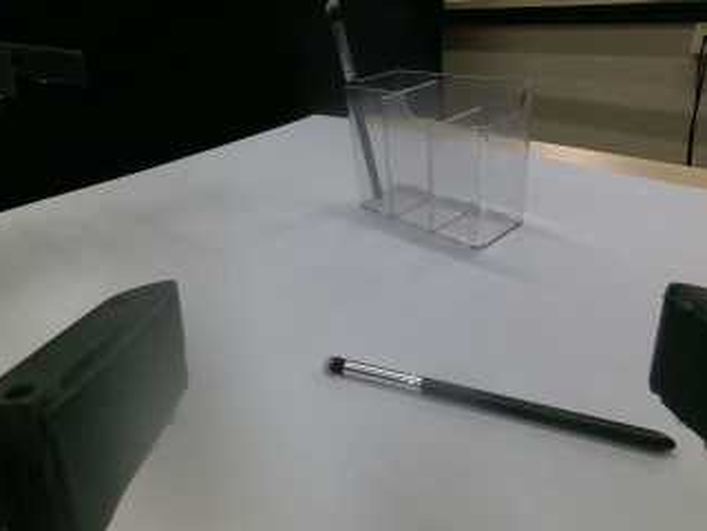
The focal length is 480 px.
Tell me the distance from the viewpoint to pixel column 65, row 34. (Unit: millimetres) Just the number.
747
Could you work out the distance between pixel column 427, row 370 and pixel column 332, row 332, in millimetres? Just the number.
61
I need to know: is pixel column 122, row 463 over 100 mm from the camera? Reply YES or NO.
NO.
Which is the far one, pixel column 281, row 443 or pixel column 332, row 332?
pixel column 332, row 332
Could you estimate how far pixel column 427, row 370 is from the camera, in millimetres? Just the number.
234
